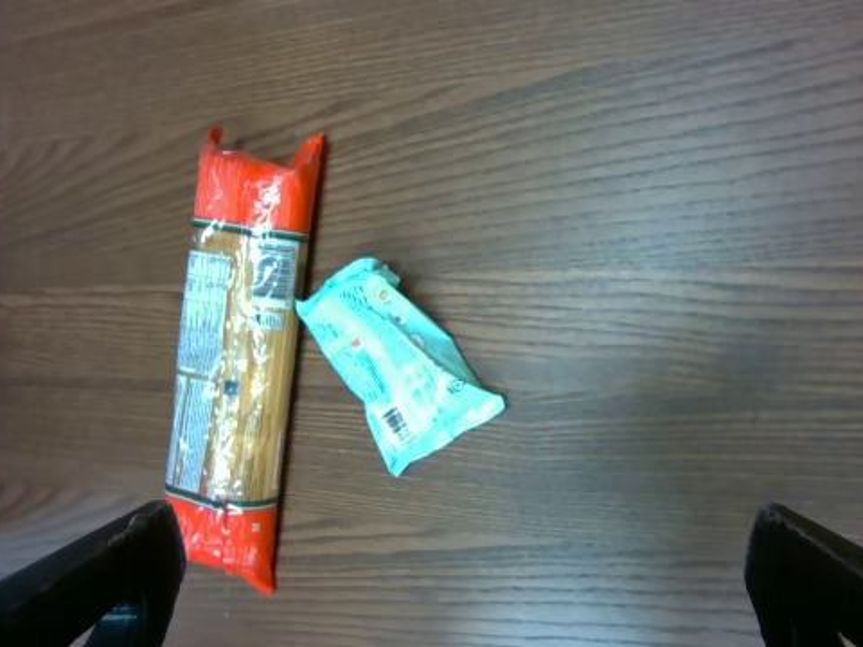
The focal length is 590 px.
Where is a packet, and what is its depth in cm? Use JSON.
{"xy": [392, 356], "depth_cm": 35.9}
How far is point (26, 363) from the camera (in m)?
0.49
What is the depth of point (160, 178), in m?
0.44
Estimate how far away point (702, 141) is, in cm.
32.7
